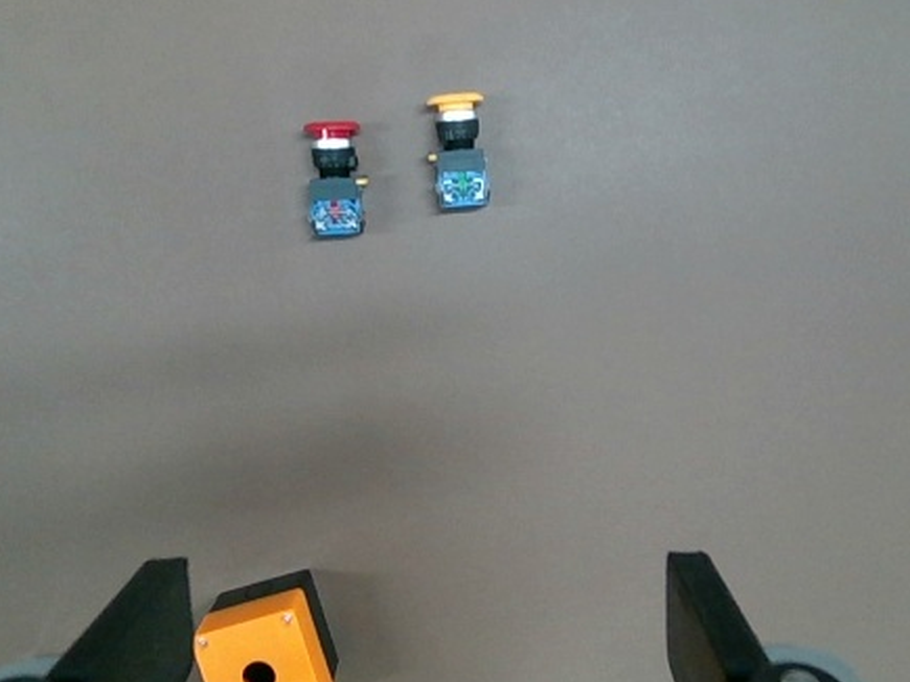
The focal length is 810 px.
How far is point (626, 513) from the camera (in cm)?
59.7
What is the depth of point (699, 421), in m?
0.593
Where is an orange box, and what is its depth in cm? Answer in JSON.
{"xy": [264, 655], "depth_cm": 53.1}
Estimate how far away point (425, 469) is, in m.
0.589
